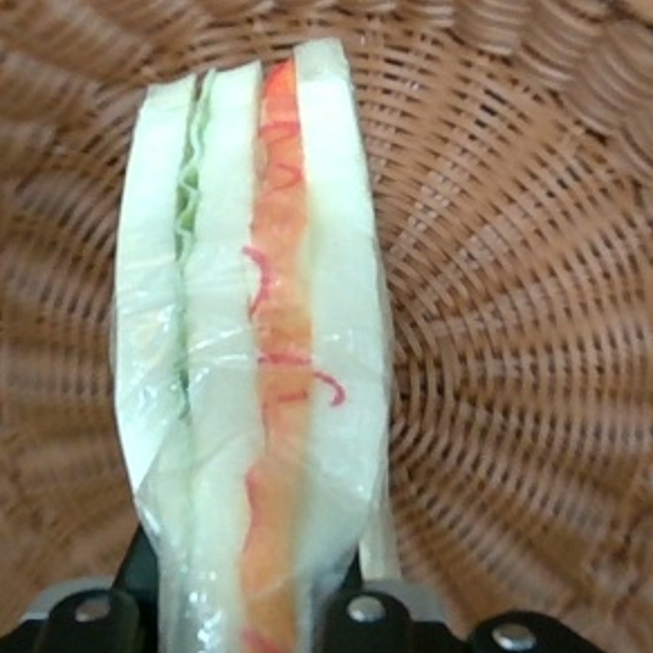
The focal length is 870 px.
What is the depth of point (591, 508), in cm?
27.0
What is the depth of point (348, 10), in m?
0.256
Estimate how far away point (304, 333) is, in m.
0.145
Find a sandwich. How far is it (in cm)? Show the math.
Pixel: (252, 456)
Edge pixels: (115, 414), (387, 414)
Size in the image = 387 - 115 = 272 px
Actual size ≈ 4.4 cm
Distance from the camera = focal length * actual size / size in the image = 870 * 4.4 / 272 = 14.1 cm
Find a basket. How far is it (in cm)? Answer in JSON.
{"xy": [631, 272], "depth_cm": 26.1}
